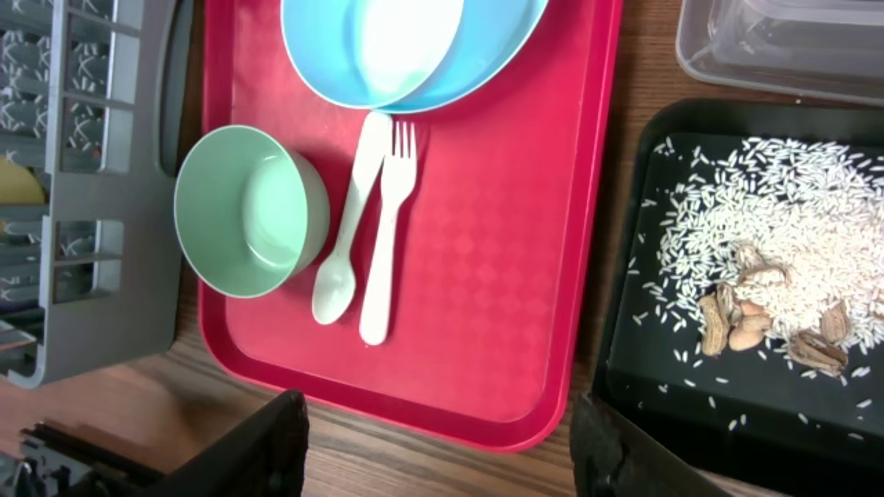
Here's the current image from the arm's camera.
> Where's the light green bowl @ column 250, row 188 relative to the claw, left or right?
In this image, the light green bowl @ column 250, row 188 sits on the gripper's left.
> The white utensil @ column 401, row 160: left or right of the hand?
Relative to the end effector, the white utensil @ column 401, row 160 falls on the left.
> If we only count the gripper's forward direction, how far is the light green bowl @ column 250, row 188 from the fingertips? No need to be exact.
Looking down the gripper's axis, the fingertips are behind the light green bowl @ column 250, row 188 by 27 cm.
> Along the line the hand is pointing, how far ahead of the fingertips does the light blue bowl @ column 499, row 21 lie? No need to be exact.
The forward offset of the light blue bowl @ column 499, row 21 from the gripper's fingertips along the approach axis is 23 cm.
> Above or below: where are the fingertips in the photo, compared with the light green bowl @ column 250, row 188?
The fingertips appear below the light green bowl @ column 250, row 188 in the photo.
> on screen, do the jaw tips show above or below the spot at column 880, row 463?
In the frame, the jaw tips are above the spot at column 880, row 463.
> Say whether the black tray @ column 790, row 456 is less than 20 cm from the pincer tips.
No.
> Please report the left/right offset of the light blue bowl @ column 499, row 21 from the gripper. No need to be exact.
Seen from the wrist camera, the light blue bowl @ column 499, row 21 is offset from the fingertips by 4 cm right.
